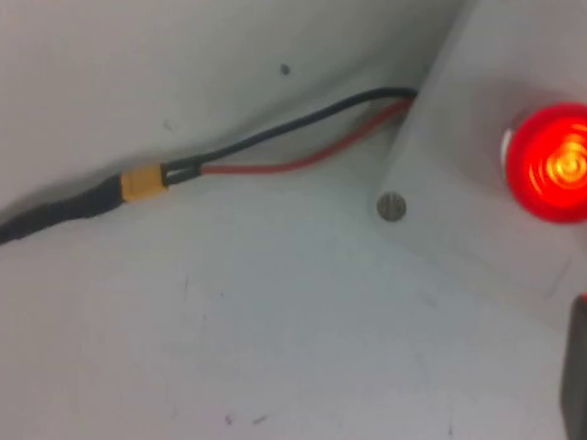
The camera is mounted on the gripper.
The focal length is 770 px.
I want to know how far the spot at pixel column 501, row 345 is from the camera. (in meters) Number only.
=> 0.258
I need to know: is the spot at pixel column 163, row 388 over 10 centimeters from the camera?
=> Yes
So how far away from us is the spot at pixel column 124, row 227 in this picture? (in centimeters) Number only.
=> 27.9
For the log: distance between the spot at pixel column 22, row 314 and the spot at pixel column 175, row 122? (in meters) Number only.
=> 0.095
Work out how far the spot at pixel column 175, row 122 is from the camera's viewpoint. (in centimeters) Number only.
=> 26.7
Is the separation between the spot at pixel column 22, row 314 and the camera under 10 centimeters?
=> No
